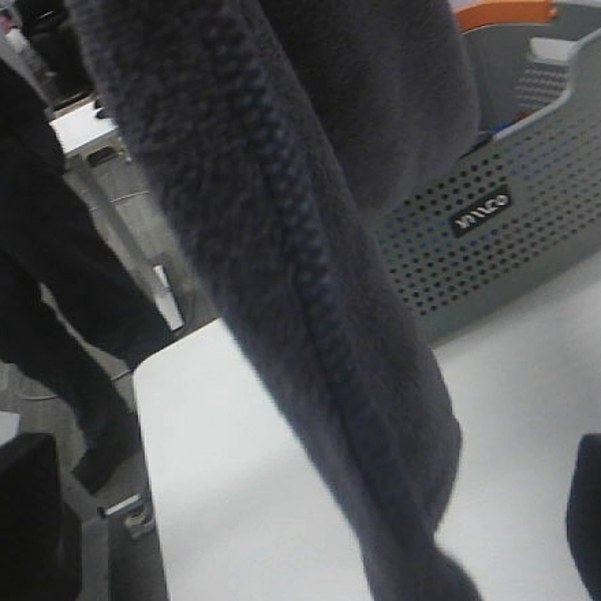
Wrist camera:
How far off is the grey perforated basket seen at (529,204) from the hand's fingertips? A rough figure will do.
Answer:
42 centimetres
